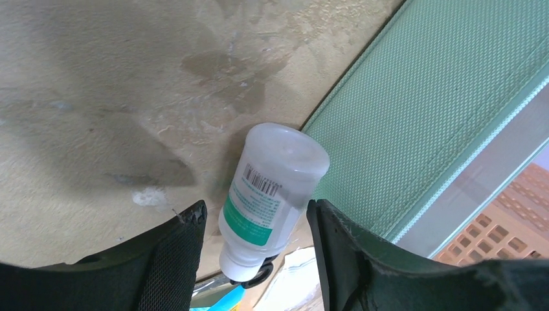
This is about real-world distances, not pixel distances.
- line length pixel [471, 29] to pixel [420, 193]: 8 centimeters
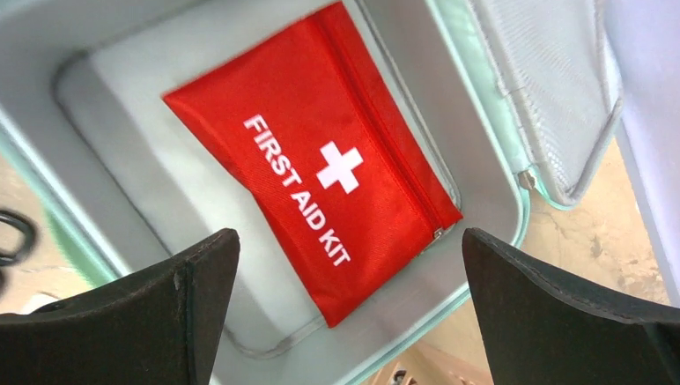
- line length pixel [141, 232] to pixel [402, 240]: 18 centimeters
